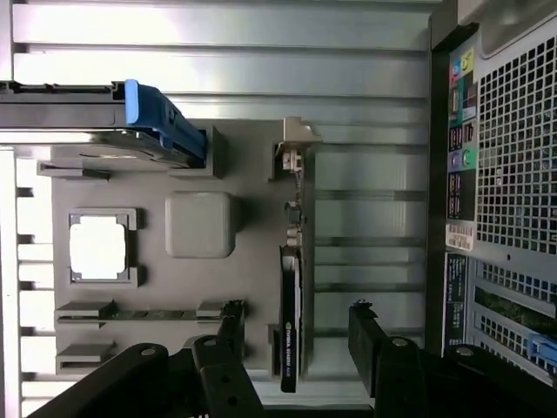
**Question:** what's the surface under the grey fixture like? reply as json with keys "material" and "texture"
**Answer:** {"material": "metal", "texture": "ridged"}

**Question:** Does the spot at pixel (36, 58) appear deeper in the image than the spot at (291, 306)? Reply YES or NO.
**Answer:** YES

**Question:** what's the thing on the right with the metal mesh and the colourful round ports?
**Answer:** it looks like the back of a desktop computer case.

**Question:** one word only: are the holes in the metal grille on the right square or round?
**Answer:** square

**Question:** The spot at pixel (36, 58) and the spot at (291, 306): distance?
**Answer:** 11.5 inches

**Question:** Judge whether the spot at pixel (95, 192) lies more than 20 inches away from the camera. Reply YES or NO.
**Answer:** NO

